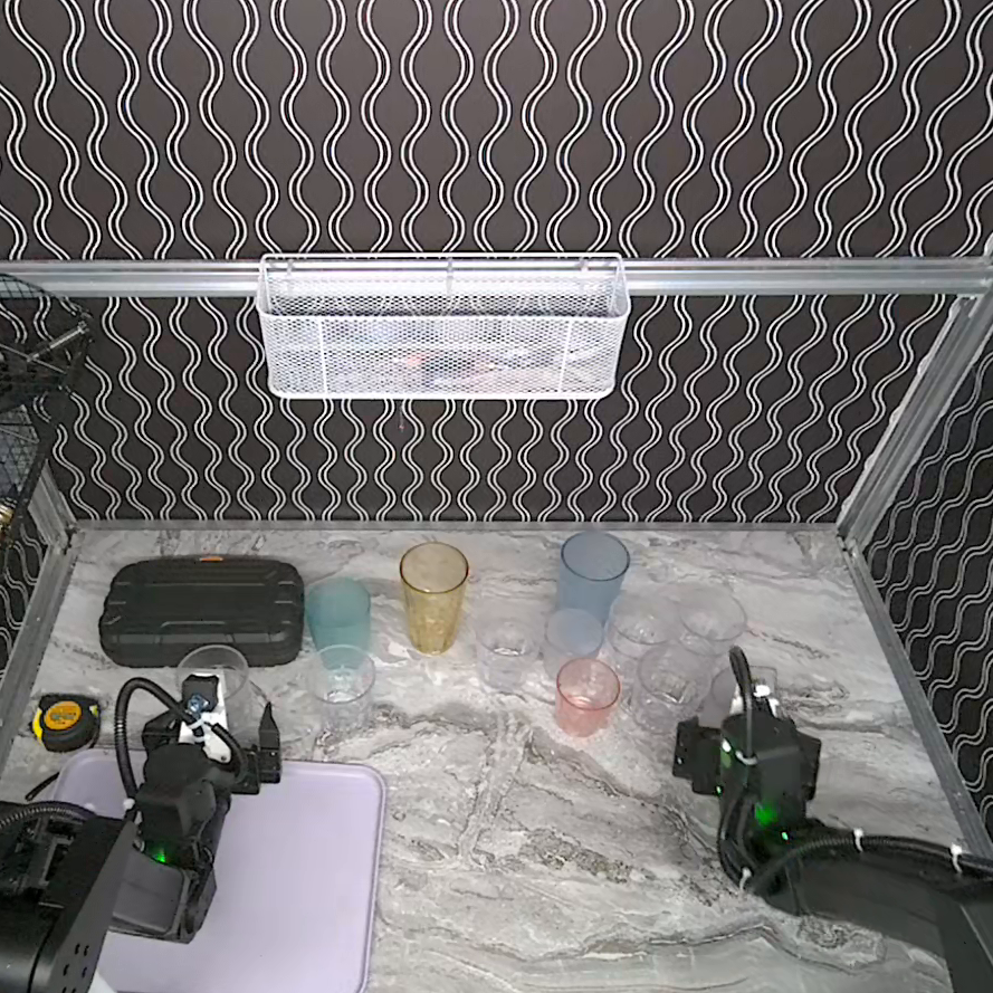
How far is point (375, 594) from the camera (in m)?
1.153
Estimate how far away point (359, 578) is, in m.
1.174
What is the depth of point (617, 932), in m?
0.865
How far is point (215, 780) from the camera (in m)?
0.733
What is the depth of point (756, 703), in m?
0.794
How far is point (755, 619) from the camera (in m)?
1.125
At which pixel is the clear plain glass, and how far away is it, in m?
(509, 638), 1.075 m
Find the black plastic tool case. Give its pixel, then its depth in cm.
(250, 613), 102.5 cm
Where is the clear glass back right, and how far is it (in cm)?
(712, 617), 107.0 cm
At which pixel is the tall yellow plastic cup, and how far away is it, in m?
(435, 589), 0.975 m
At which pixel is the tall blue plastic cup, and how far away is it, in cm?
(593, 565), 98.3 cm
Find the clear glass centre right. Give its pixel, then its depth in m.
(646, 636), 1.085 m
